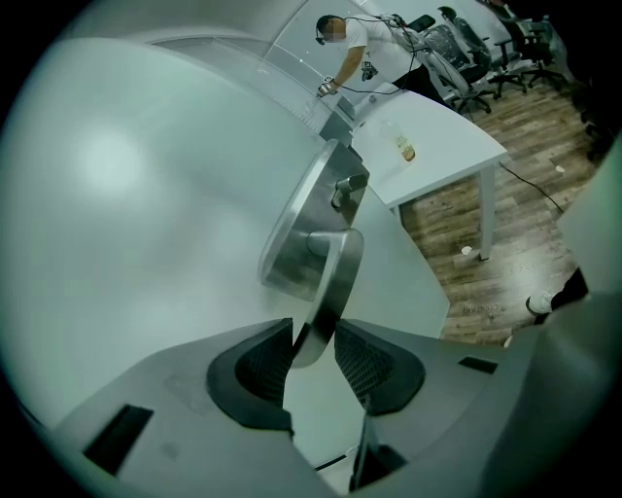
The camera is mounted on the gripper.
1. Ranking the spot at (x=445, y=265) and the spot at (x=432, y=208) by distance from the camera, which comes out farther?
The spot at (x=432, y=208)
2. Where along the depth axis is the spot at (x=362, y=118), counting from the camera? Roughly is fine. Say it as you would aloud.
Forty-two inches
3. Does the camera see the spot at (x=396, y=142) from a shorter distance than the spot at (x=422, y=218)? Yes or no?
Yes
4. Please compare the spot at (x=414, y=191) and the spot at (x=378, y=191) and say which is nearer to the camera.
The spot at (x=414, y=191)
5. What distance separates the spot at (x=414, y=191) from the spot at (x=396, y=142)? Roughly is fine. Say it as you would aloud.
Seven inches
